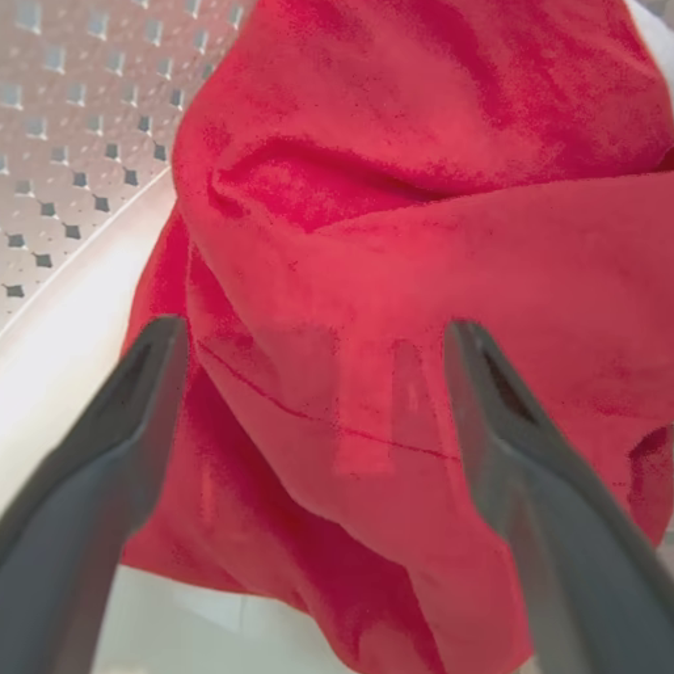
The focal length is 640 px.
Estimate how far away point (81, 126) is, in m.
0.15
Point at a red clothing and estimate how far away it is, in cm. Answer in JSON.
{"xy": [429, 247], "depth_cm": 15.7}
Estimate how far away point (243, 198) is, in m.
0.16
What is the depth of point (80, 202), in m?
0.17
